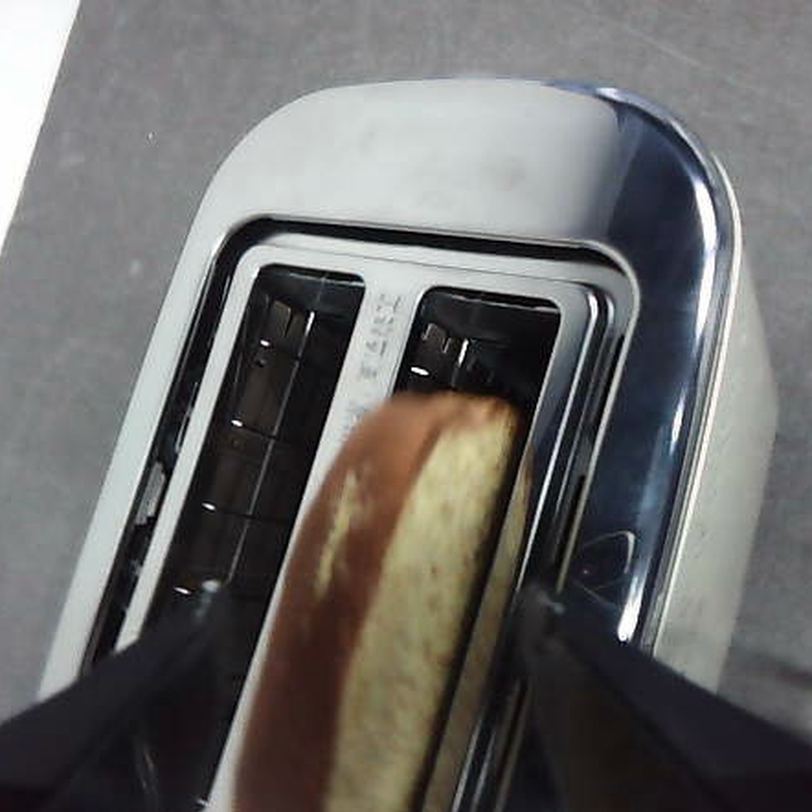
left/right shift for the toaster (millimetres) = 36 to the right
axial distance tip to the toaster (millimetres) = 92
